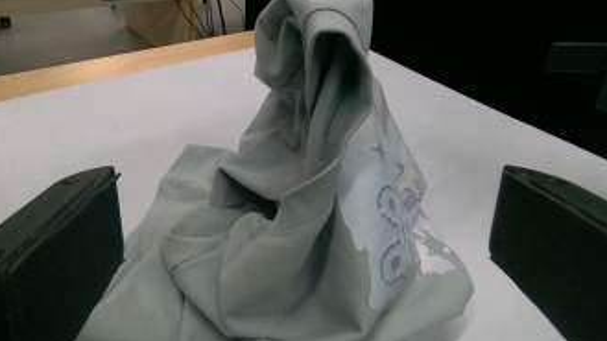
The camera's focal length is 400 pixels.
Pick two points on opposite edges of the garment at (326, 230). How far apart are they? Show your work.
Real size: about 24.4 cm
Edges: (183, 152), (463, 305)
Size in the image = sqrt((463 - 183)^2 + (305 - 152)^2) = 319 px
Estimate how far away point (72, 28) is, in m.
1.906
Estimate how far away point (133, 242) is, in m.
0.284
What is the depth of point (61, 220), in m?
0.070
